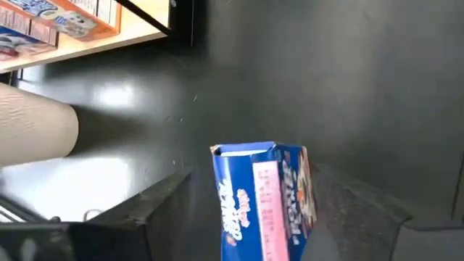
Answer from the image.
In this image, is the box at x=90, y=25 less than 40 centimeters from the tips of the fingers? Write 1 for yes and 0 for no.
1
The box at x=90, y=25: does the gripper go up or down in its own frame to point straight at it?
up
